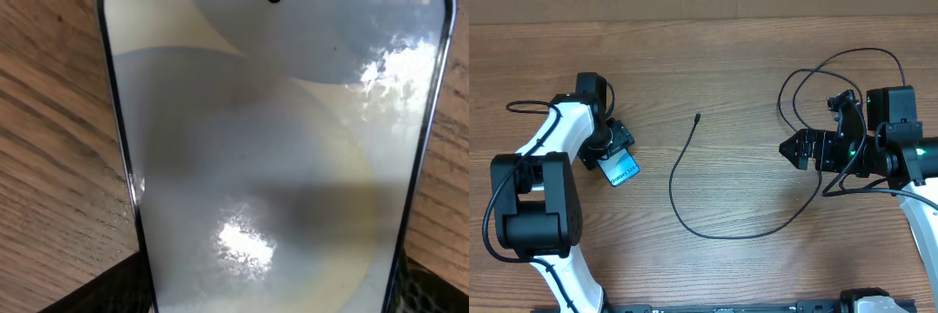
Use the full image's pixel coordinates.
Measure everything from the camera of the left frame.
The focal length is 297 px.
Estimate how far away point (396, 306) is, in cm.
9.0
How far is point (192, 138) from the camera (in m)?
0.071
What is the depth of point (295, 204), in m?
0.077
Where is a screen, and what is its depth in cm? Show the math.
Pixel: (275, 164)
Opposite edges: (124, 164), (422, 164)
Apparent size = 422 - 124 = 298 px
Real size ≈ 7.6 cm
Depth = focal length × real size / apparent size = 297 × 7.6 / 298 = 7.6 cm
